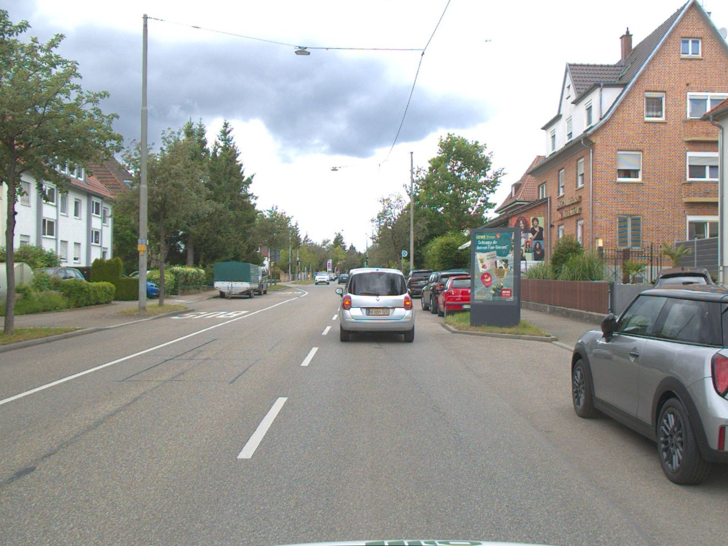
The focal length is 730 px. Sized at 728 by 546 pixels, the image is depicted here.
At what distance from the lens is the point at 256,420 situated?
24.6ft

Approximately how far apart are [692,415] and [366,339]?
1165 centimetres

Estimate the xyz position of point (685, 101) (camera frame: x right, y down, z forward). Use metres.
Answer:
(16.15, -8.20, 36.40)

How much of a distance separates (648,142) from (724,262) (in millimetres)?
9644

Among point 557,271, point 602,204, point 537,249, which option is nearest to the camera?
point 557,271

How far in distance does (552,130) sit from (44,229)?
31631mm

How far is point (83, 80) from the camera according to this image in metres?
17.6

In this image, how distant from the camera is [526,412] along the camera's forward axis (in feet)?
26.3

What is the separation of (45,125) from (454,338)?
1051cm

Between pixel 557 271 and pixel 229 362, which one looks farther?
pixel 557 271

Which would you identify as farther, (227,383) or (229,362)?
(229,362)

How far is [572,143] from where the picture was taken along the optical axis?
129 feet

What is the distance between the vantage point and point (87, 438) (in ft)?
22.3

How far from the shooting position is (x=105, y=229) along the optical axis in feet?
177

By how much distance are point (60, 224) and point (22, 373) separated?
3707cm

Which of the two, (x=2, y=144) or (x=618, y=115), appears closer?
(x=2, y=144)

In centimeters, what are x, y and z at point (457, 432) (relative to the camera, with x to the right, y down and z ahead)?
(90, 145, 701)

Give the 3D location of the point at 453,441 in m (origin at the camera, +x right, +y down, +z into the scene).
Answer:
(0.81, 1.45, 6.65)

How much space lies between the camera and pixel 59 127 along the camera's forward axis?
16.7 metres

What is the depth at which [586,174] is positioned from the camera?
3777cm

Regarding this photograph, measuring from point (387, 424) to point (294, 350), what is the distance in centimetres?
701

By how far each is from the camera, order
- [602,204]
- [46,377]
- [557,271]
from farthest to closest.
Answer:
[602,204]
[557,271]
[46,377]

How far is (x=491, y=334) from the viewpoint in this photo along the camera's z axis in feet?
59.3
